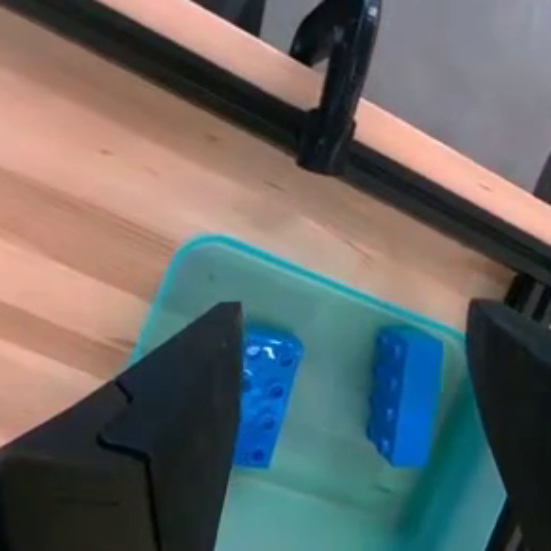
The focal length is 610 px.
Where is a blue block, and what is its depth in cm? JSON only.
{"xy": [408, 363], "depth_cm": 31.1}
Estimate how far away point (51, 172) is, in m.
0.294
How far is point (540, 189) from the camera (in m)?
1.365
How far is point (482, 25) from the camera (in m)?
1.311
